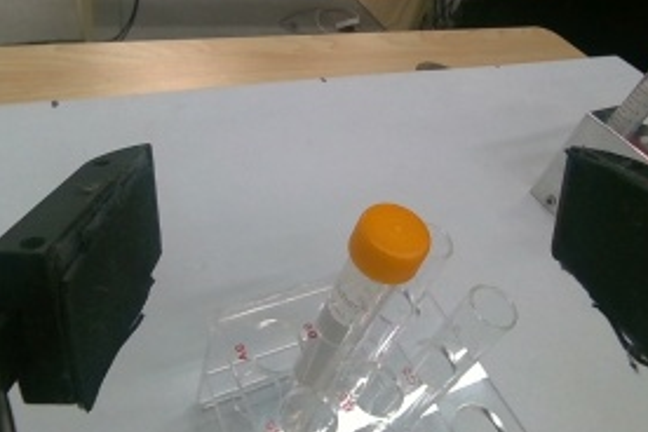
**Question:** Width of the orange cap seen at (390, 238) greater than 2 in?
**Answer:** no

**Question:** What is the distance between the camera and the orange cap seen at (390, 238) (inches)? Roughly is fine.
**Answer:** roughly 5 in

